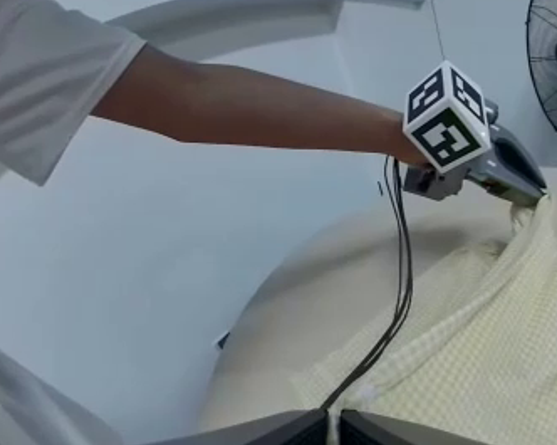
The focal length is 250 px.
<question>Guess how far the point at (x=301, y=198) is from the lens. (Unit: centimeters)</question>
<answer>105.0</answer>
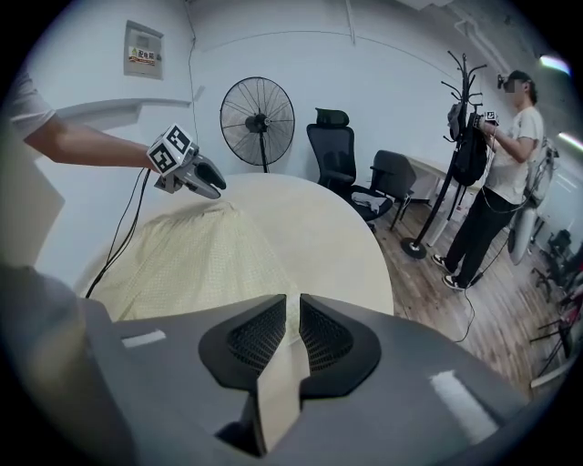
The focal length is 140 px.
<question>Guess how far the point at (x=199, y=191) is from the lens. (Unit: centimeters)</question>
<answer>28.8</answer>
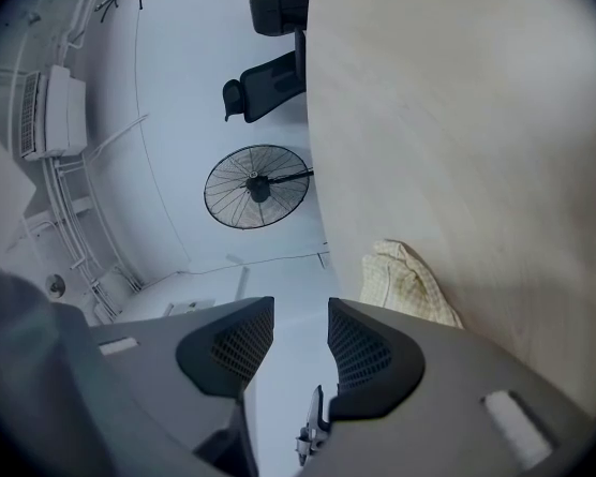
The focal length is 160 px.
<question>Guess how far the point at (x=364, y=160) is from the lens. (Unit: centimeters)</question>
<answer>18.7</answer>
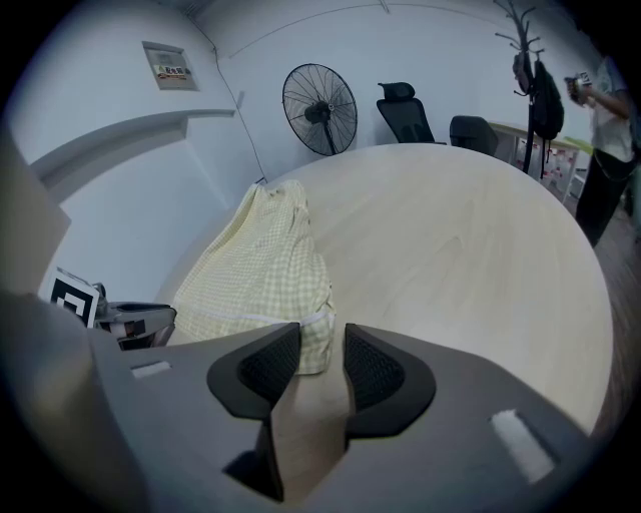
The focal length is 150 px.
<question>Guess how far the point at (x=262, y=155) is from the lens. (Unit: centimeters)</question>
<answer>137.0</answer>
